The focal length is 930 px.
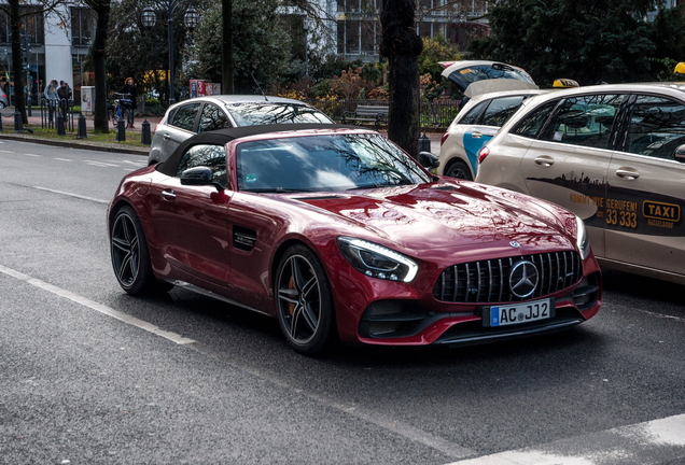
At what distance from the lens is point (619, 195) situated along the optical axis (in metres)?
7.14

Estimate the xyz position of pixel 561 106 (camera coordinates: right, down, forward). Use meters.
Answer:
(1.88, -1.09, 7.98)

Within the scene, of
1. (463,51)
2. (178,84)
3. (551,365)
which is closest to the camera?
(551,365)

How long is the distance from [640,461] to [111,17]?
54388 millimetres

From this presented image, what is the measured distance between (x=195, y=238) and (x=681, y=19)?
28581 mm

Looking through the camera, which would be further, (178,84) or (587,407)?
(178,84)

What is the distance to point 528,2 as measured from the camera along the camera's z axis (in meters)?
33.0

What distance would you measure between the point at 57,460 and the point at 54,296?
11.4 feet

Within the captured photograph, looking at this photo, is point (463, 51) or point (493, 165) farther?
point (463, 51)

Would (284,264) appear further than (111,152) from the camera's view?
No

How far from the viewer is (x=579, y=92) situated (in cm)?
786

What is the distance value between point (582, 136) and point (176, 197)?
3369 mm

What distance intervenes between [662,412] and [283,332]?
2239 millimetres

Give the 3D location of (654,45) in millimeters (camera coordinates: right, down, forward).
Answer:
(10180, -6101, 30391)

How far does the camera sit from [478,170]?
8.61m

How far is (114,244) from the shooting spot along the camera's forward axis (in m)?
7.44

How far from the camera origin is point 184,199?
6.53m

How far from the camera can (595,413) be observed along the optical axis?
14.7ft

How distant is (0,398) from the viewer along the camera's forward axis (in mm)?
4789

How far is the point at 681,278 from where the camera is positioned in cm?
672

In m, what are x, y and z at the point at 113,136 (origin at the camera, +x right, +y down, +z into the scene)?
(-7.66, -3.23, 31.16)

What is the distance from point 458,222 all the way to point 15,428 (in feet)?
8.73

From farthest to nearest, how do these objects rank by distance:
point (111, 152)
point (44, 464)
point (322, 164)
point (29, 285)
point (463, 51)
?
1. point (463, 51)
2. point (111, 152)
3. point (29, 285)
4. point (322, 164)
5. point (44, 464)
